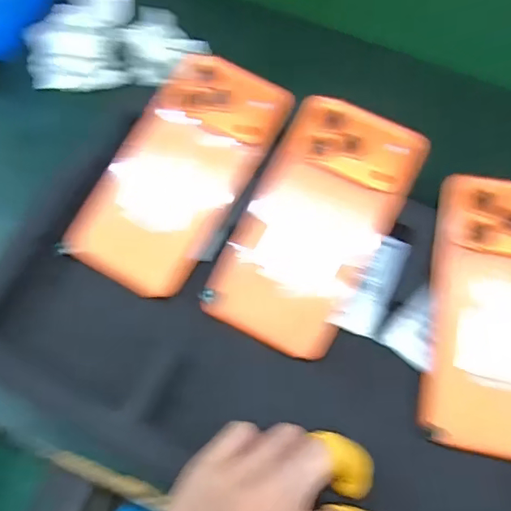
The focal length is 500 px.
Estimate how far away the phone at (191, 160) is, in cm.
33.0
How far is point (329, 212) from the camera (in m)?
0.311
